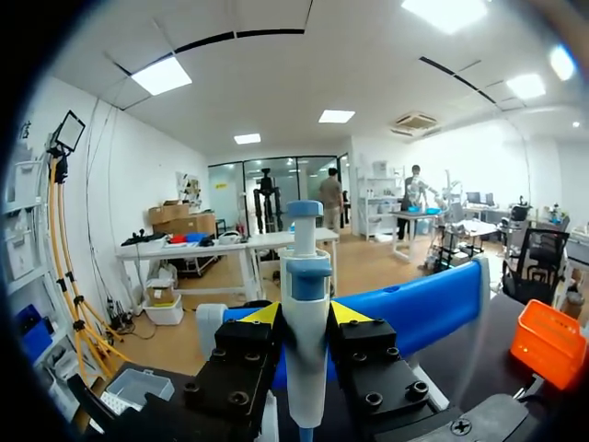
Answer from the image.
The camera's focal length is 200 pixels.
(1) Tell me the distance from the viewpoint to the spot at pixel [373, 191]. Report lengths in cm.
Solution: 437.8 cm
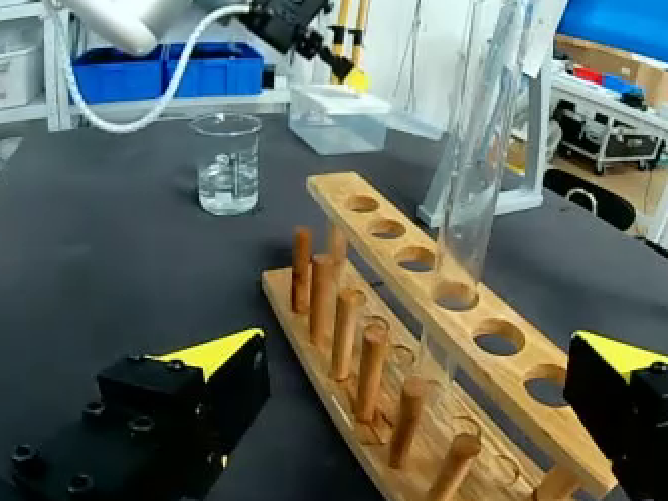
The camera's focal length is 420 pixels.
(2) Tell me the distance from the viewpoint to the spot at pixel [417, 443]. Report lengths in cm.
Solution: 19.2 cm
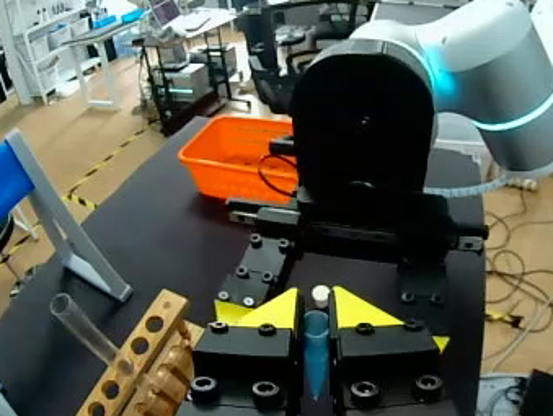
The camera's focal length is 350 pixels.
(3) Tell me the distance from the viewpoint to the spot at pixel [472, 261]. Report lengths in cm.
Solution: 44.7 cm
